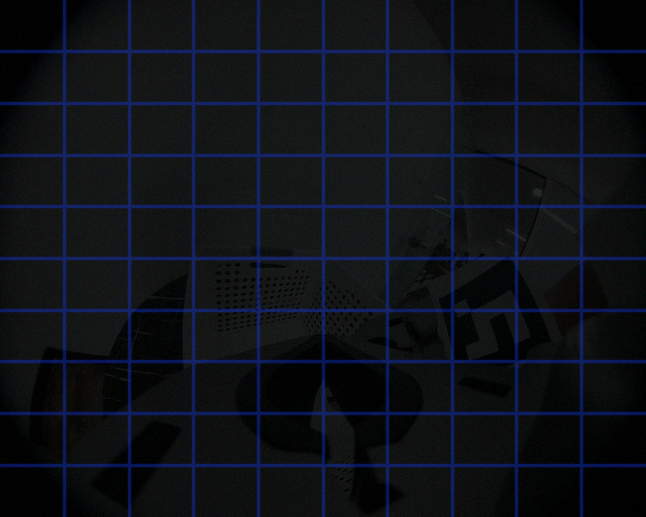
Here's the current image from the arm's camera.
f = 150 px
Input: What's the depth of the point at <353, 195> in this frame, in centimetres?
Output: Estimated at 66.5 centimeters.
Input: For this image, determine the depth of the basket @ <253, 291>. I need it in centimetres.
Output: The basket @ <253, 291> sits about 27.8 centimeters away.
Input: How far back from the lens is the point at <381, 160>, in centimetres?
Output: Close to 63.9 centimeters.
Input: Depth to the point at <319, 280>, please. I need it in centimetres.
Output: Approximately 34.9 centimeters.
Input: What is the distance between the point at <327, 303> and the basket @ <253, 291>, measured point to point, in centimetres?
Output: About 15.8 centimeters apart.
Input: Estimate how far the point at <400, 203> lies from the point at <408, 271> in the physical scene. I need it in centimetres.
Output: About 62.4 centimeters, straight-line.
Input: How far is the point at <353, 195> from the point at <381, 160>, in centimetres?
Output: I'd say 24.1 centimeters.
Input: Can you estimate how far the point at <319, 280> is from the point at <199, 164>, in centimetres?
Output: Approximately 46.9 centimeters.
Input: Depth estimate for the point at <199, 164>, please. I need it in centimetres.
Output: Close to 31.6 centimeters.
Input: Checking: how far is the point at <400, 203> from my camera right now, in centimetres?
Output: Depth: 88.0 centimeters.
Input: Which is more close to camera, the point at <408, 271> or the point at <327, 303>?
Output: The point at <327, 303> is nearer the lens.
